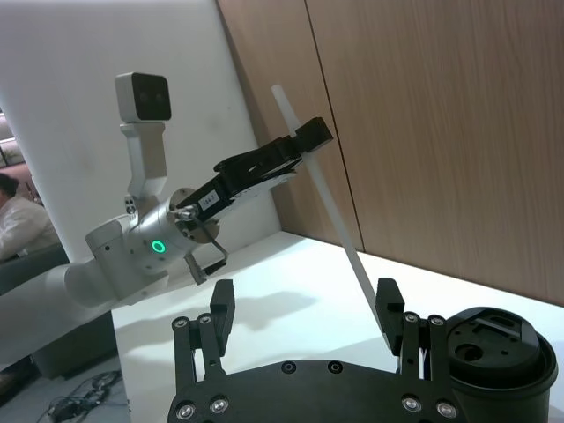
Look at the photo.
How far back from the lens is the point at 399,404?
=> 108 mm
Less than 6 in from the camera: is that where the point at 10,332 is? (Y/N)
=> N
